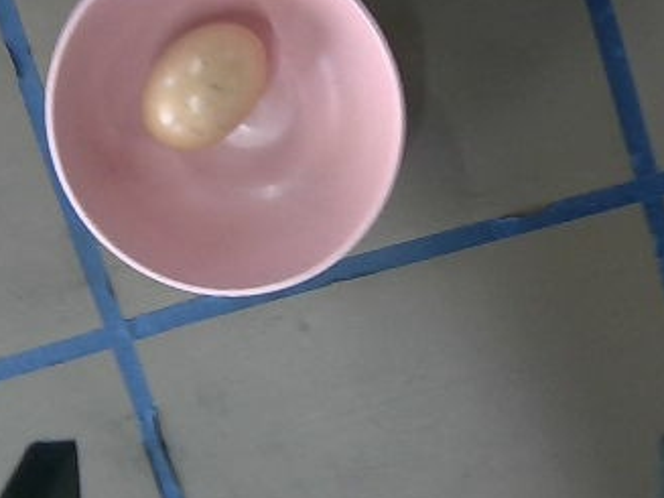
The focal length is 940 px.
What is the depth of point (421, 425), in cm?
41.5
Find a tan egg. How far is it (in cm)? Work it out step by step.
Position in the image: (208, 80)
Edge pixels: (165, 143), (243, 26)
Span in the image = √((243 - 165)² + (143 - 26)²) = 141 px
Real span ≈ 5.7 cm
Depth = focal length · real span / span in the image = 940 · 5.7 / 141 = 38.0 cm
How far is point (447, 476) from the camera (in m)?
0.416
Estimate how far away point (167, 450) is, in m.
0.428
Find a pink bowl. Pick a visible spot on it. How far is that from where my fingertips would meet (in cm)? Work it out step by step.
Where the fingertips would meet: pixel (360, 460), depth ≈ 16.0 cm
Pink bowl: pixel (244, 216), depth ≈ 38.7 cm
Ahead = object depth - fingertip depth = 38.7 - 16.0 = 22.7 cm
Right of the fingertips ≈ -3.1 cm
Down from the fingertips ≈ -1.8 cm
Straight-line distance = √(ahead² + right² + down²) = √(22.7² + (-3.1)² + (-1.8)²) = 23.0 cm
